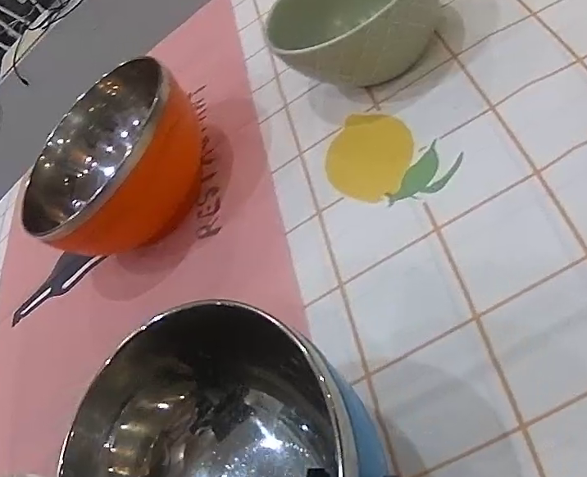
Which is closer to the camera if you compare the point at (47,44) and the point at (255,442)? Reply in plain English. Of the two, the point at (47,44) and the point at (255,442), the one nearest the camera is the point at (255,442).
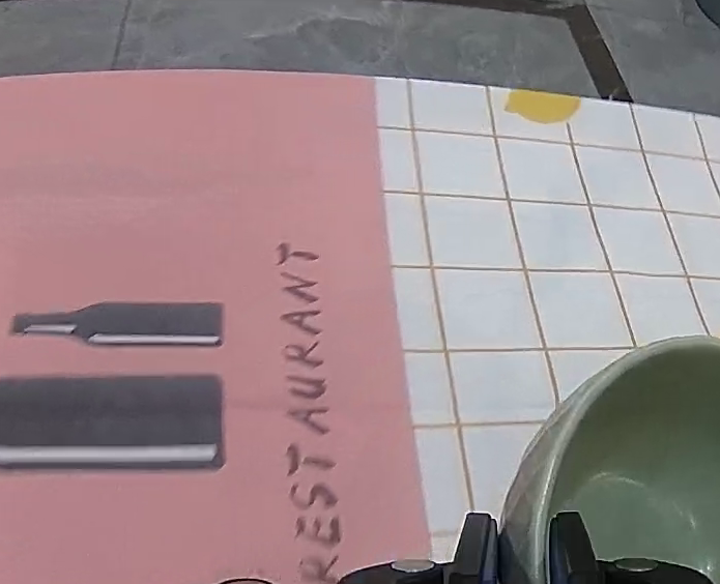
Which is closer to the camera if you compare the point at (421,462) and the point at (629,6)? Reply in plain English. Of the two, the point at (421,462) and the point at (629,6), the one nearest the camera is the point at (421,462).
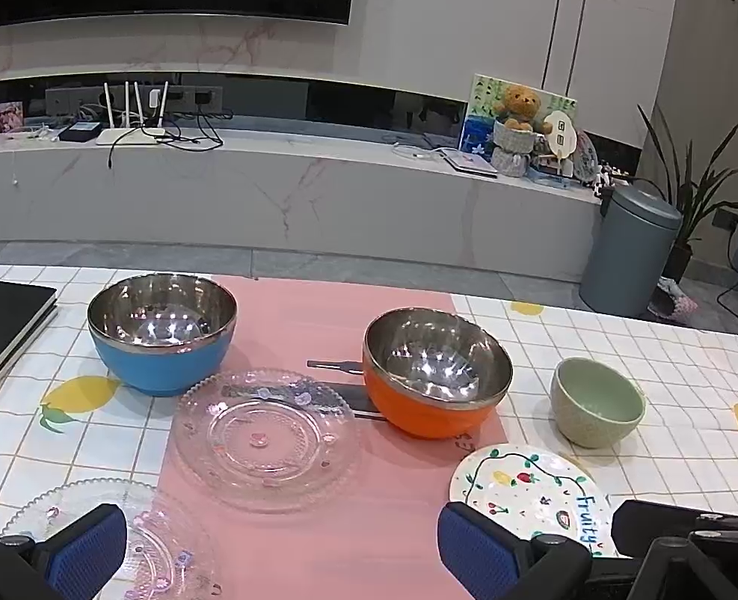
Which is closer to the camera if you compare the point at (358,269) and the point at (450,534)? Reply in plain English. Of the two, the point at (358,269) and the point at (450,534), the one nearest the camera is the point at (450,534).
